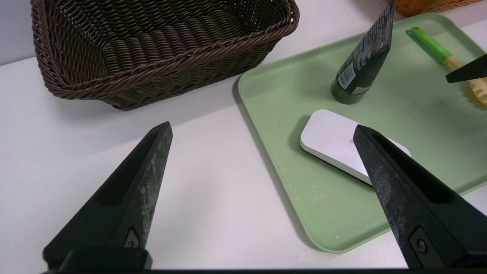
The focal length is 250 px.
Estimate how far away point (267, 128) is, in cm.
33.6
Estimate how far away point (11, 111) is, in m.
0.355
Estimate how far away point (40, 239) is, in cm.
28.2
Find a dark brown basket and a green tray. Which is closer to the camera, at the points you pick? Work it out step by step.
Dark brown basket: pixel (129, 52), depth ≈ 38.0 cm
Green tray: pixel (423, 110), depth ≈ 34.5 cm
Depths: 34.5 < 38.0
Answer: green tray
